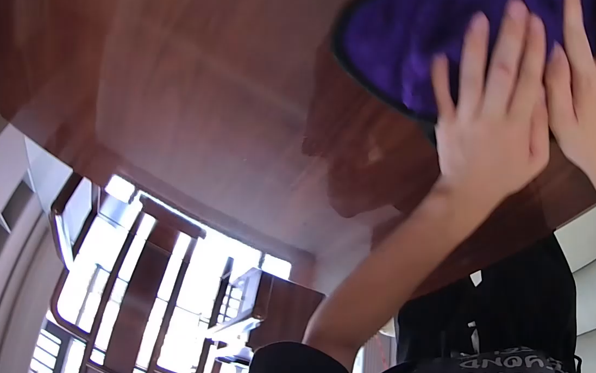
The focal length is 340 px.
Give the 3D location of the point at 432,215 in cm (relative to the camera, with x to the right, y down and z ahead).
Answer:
(12.1, 2.7, 28.5)

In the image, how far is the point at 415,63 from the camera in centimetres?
20.7

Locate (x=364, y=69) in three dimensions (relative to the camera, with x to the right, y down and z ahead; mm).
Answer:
(49, -90, 242)

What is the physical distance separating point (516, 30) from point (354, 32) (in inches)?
4.65

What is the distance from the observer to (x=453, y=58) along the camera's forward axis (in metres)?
0.21

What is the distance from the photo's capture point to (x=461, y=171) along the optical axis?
254 millimetres

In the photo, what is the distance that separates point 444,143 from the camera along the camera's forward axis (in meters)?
0.26

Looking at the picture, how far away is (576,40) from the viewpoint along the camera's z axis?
0.16 metres

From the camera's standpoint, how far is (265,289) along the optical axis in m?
0.91

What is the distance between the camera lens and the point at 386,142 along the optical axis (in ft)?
0.97

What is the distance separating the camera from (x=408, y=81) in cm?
22.9

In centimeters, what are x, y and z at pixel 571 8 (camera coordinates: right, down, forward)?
(18.5, -12.6, 14.9)

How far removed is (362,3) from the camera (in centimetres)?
20.6
